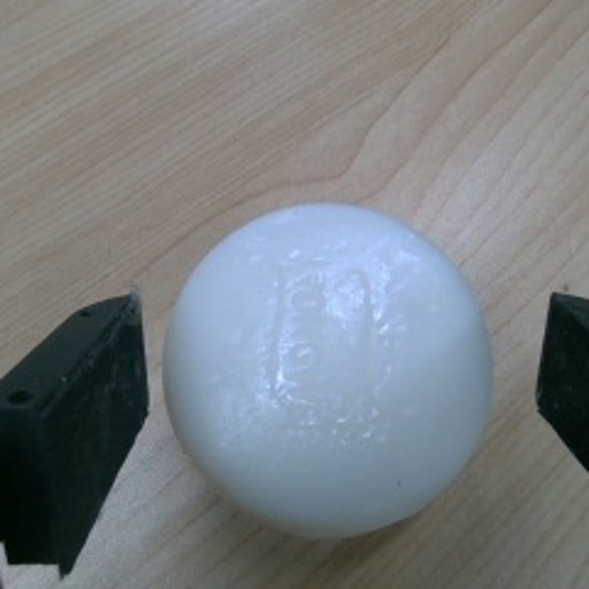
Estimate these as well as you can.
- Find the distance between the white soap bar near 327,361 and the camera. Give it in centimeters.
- 9.6 centimeters from the camera.
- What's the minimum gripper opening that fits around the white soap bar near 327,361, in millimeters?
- It's about 60 millimeters across.
